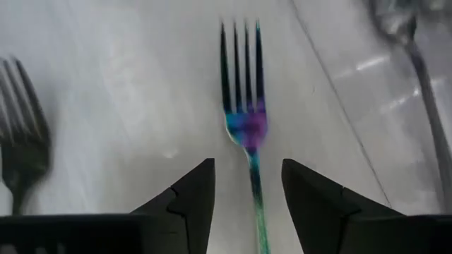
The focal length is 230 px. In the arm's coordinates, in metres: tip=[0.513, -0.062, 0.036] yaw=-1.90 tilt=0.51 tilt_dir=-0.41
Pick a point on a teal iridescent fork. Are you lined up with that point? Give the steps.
Teal iridescent fork: at (244, 123)
Going straight down, the gripper lands at: (241, 168)
Error right in the picture ~ 0.002 m
Error up in the picture ~ 0.027 m
Picture right, in the arm's axes = (cos(yaw), sin(yaw)) = (cos(-1.90), sin(-1.90)) = (-0.323, -0.946)
Picture up, in the arm's axes = (-sin(yaw), cos(yaw)) = (0.946, -0.323)
Move = error right * picture right + error up * picture up = 0.002 * (-0.323, -0.946) + 0.027 * (0.946, -0.323) = (0.025, -0.011) m
Target = tip + move = (0.513, -0.062) + (0.025, -0.011) = (0.538, -0.073) m
Length of the move = sqrt(0.025**2 + (-0.011)**2) = 0.027 m
Lined up (within 0.02 m)? 0.027 >= 0.02, so no
